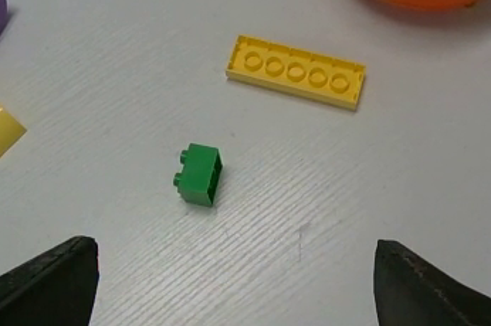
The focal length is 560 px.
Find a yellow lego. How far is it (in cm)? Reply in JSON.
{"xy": [322, 78], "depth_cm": 39.8}
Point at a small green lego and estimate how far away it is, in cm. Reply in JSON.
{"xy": [196, 182], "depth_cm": 35.1}
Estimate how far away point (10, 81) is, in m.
0.413
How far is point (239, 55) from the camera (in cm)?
40.4
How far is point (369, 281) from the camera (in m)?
0.359
